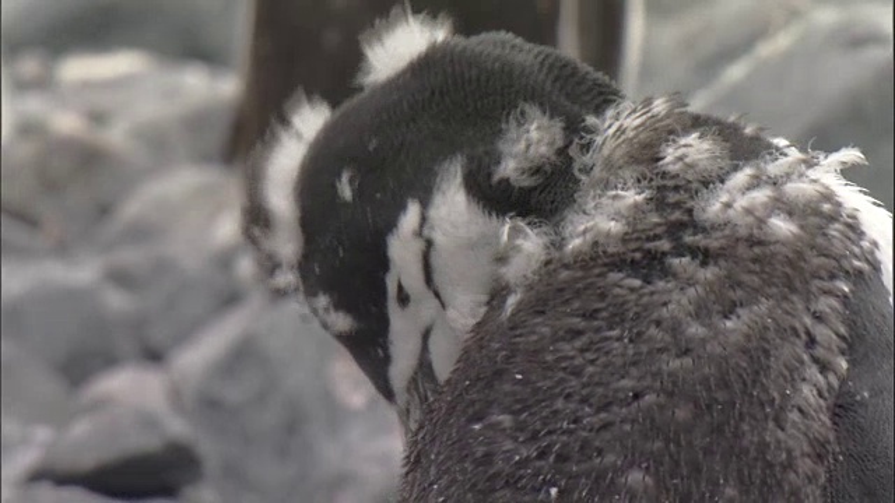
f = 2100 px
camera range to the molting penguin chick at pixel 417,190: 31 in
